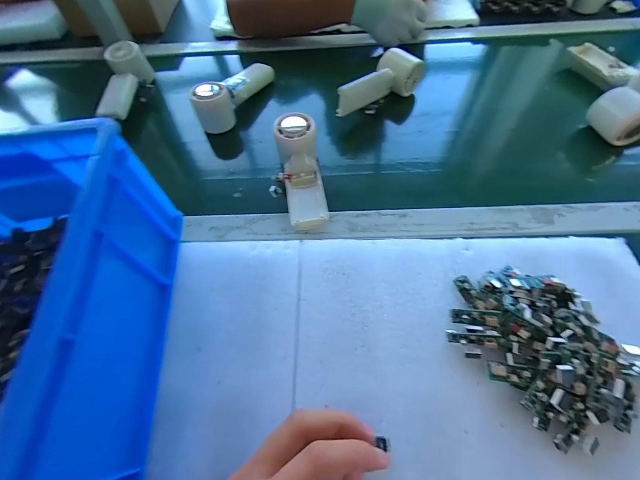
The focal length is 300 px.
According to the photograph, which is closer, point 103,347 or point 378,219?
point 103,347

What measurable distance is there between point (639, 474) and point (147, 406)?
1.190 ft

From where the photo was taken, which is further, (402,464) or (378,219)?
(378,219)

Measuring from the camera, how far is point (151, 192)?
28.2cm

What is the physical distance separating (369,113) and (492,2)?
16.66 inches

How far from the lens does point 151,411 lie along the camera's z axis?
236 millimetres

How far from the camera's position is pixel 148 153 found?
563mm

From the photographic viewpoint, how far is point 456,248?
0.303m

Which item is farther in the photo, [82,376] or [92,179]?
[92,179]

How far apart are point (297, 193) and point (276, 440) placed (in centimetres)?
25.5

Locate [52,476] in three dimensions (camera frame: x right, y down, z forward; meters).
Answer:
(-0.136, 0.120, 0.151)

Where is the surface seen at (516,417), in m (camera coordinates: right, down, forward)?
(0.150, 0.135, 0.226)

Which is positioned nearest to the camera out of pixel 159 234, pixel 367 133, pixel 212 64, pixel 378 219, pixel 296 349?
pixel 296 349

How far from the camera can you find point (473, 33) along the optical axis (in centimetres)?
62.7

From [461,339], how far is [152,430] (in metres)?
0.257

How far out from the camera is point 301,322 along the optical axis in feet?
0.881

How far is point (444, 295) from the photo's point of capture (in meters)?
0.275

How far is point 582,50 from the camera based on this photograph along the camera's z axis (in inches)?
19.74

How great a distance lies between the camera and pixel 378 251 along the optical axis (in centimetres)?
29.9

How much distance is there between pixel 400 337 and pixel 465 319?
0.058m

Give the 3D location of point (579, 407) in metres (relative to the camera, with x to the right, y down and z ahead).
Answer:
(0.187, 0.121, 0.214)

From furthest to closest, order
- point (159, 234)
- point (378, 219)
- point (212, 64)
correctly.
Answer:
point (212, 64) → point (378, 219) → point (159, 234)

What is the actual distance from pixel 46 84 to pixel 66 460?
1335 mm
